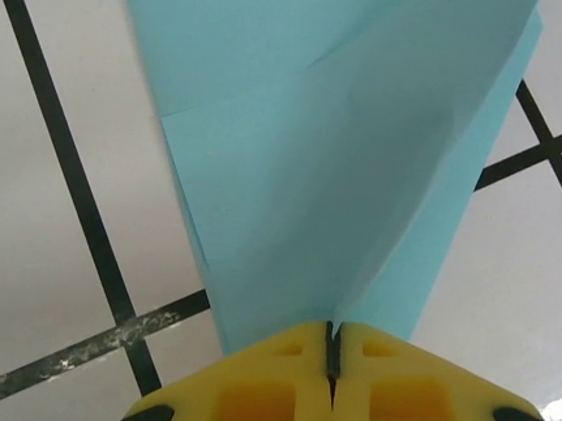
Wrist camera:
In gripper-forward terms, how far away is the paper at (342, 81) from the tips?
A. 4 cm B. 2 cm C. 9 cm D. 1 cm
Answer:
A
